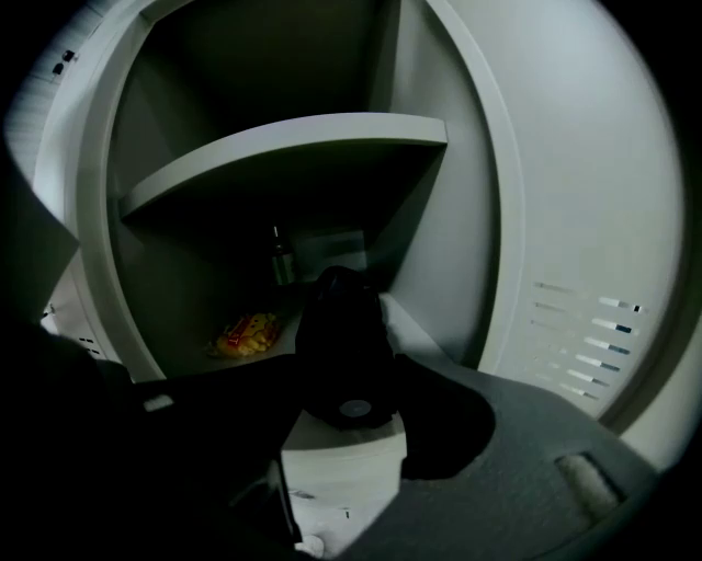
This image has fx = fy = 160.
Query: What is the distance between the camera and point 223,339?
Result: That's 18.0 cm.
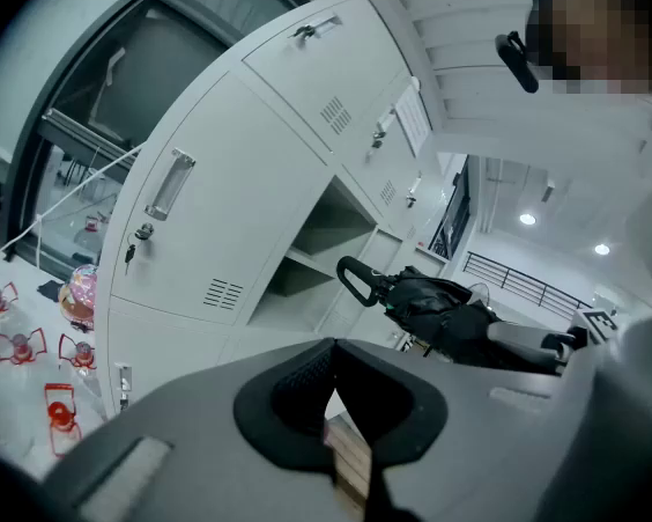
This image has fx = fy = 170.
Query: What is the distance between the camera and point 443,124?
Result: That's 115.0 cm.
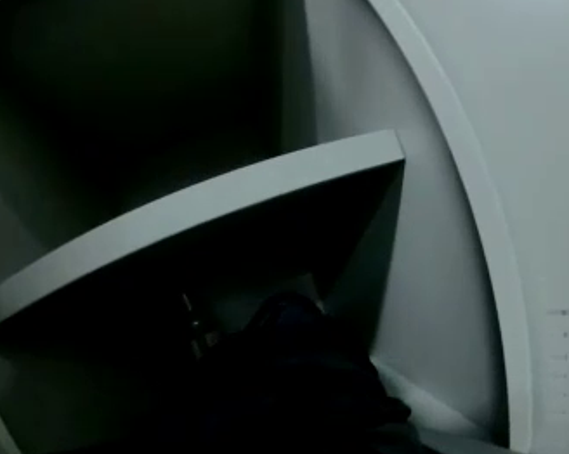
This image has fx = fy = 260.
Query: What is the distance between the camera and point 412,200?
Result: That's 15.3 cm.
